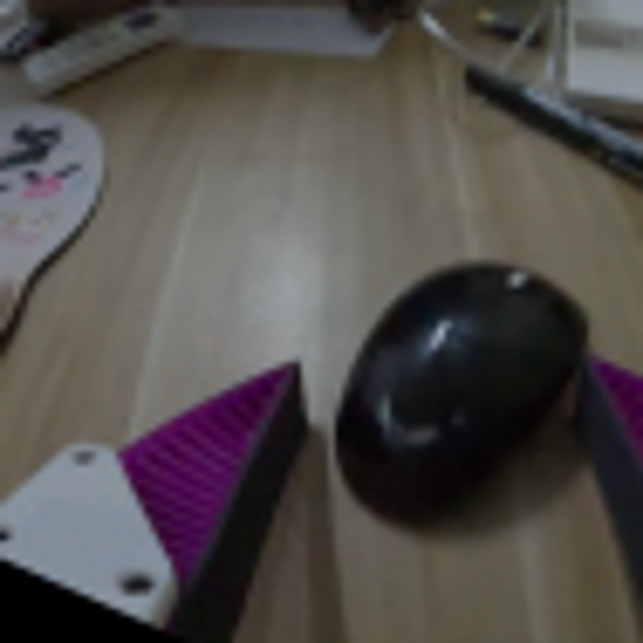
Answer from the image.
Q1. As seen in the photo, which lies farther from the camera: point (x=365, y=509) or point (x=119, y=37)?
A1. Point (x=119, y=37).

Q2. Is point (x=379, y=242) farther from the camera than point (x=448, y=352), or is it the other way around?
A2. Point (x=379, y=242).

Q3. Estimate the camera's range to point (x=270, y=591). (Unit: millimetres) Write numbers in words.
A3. One hundred seventy-seven millimetres.

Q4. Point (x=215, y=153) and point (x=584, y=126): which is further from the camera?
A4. Point (x=215, y=153).

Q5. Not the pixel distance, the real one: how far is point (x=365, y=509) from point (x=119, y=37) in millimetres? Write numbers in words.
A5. Three hundred ninety-one millimetres.

